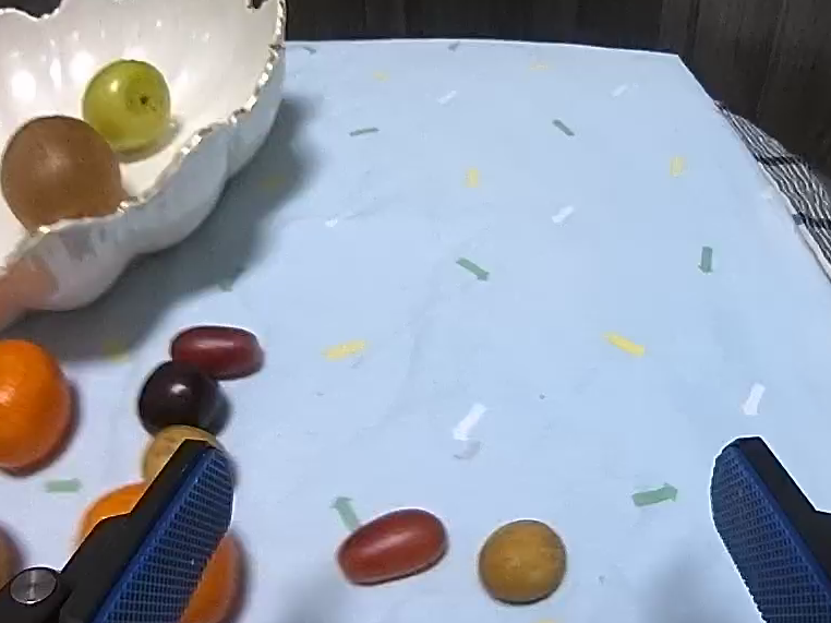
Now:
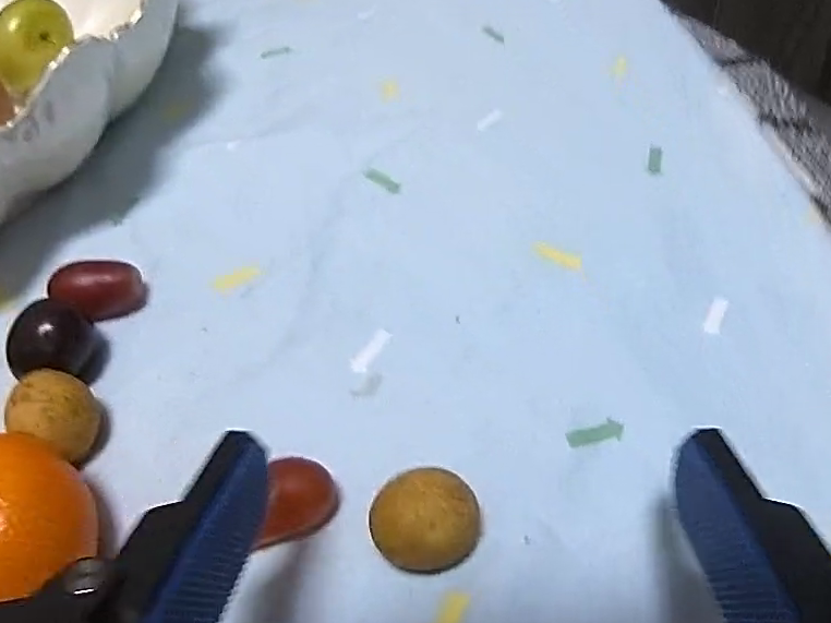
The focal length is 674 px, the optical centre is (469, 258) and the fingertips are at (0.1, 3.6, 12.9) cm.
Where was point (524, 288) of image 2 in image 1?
[597, 370]
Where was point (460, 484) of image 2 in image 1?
[553, 534]
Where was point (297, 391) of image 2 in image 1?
[408, 452]
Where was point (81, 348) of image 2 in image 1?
[209, 406]
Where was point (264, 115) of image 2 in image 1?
[358, 194]
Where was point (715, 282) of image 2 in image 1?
[755, 370]
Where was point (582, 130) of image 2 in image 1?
[645, 227]
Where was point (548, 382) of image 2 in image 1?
[618, 451]
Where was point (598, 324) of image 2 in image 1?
[658, 404]
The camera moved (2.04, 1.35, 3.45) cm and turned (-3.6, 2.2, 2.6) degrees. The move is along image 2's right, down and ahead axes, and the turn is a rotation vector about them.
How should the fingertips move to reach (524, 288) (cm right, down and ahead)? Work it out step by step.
Same point in image 1: (597, 370)
Lens distortion: too large to triangulate
Estimated depth: about 19.1 cm
Right of the camera = (x - centre x) * depth / focal length = (524 - 469) * 19.1 / 674 = 1.6 cm
Down from the camera = (y - centre y) * depth / focal length = (288 - 258) * 19.1 / 674 = 0.9 cm
From the fingertips = (right, down, depth) - fingertips = (1.6, 0.9, 19.1) - (0.1, 3.6, 12.9) = (1.5, -2.7, 6.2) cm
If I closed now, would that point be between the fingertips? no
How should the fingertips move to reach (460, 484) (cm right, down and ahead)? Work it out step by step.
Same point in image 1: (553, 534)
Lens distortion: too large to triangulate
Estimated depth: about 13.4 cm
Right of the camera: about -0.2 cm
Down from the camera: about 4.7 cm
From the fingertips = (right, down, depth) - fingertips = (-0.2, 4.7, 13.4) - (0.1, 3.6, 12.9) = (-0.3, 1.1, 0.5) cm
If I closed now, would that point be between the fingertips? maybe
